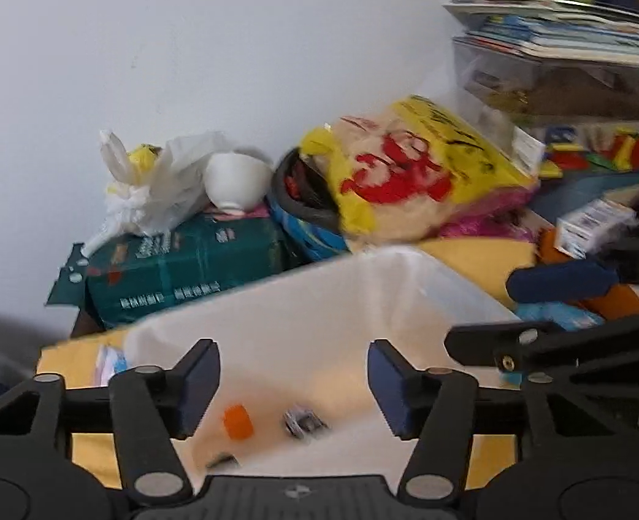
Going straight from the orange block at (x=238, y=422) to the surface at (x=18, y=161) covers 56 cm.
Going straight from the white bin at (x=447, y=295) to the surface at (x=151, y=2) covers 56 cm.
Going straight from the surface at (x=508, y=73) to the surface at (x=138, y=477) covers 61 cm.
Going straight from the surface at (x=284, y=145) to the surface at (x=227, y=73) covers 15 cm.
